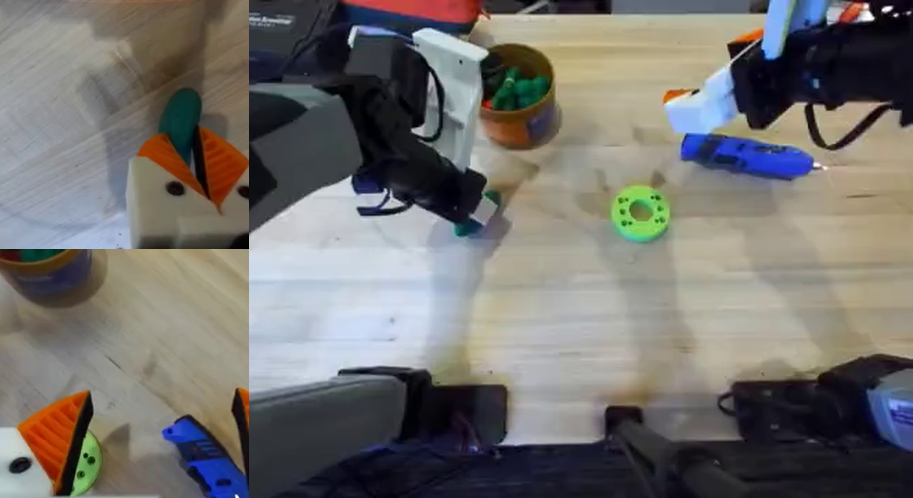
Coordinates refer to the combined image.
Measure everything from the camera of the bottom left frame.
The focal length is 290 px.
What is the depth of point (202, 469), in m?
0.332
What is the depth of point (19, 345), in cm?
39.3
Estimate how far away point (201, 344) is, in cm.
41.4
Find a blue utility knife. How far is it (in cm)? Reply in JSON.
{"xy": [212, 475], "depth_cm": 33.0}
